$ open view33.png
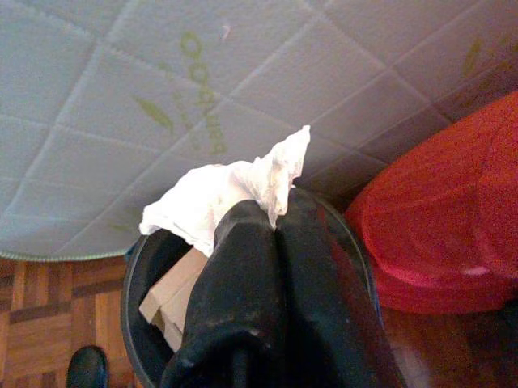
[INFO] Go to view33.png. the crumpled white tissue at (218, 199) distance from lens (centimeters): 11.7
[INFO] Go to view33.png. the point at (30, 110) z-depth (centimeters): 28.0
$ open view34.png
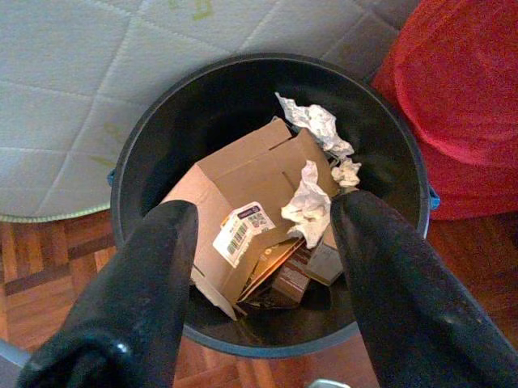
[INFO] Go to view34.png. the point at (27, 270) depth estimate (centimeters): 63.9
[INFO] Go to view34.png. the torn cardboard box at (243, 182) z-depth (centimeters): 45.2
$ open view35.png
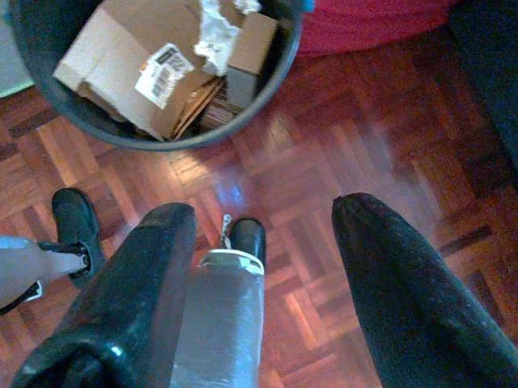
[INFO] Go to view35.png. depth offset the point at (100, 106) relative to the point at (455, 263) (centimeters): -21.0
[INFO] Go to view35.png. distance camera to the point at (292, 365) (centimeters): 64.6
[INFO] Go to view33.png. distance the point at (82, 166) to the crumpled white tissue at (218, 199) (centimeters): 32.0
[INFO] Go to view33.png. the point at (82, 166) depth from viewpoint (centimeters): 37.7
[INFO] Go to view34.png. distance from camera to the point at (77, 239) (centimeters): 64.4
